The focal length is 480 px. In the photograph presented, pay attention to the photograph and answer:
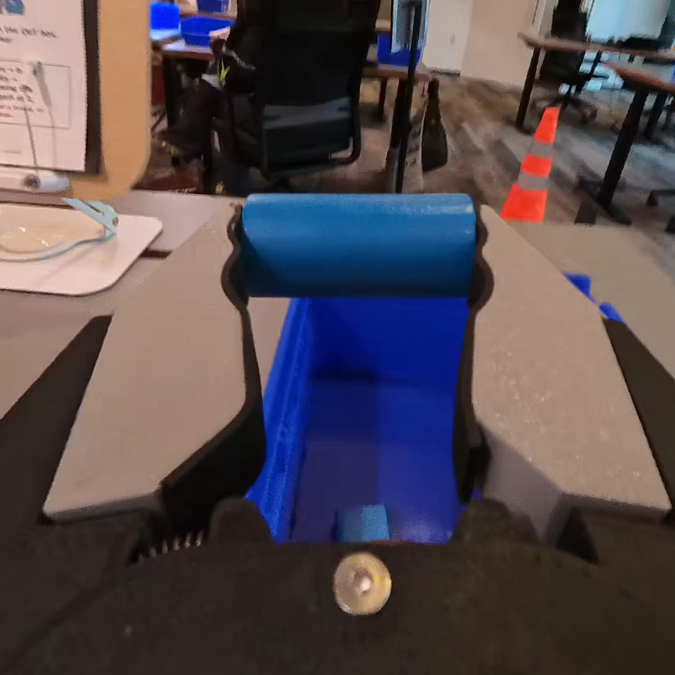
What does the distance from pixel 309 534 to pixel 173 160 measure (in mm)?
2732

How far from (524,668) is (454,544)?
12 millimetres

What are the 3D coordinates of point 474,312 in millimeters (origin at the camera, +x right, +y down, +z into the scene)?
(30, -7, 103)

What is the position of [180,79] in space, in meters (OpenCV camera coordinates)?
(-0.830, -1.400, 2.387)

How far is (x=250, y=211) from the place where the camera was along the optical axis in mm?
123

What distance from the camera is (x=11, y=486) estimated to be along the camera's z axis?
0.226 ft

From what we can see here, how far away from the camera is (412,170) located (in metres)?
2.223

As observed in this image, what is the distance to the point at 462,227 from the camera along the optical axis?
11.8 centimetres

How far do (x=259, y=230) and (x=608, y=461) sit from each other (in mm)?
90

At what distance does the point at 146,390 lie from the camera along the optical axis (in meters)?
0.080

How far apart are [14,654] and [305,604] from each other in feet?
0.095

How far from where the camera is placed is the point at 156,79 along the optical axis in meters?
3.660

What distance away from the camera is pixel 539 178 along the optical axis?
5.514 feet

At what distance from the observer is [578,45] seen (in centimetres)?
331.0

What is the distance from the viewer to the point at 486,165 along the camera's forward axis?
3.171 m

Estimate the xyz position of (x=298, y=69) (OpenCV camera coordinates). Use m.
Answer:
(-0.136, -0.976, 1.582)
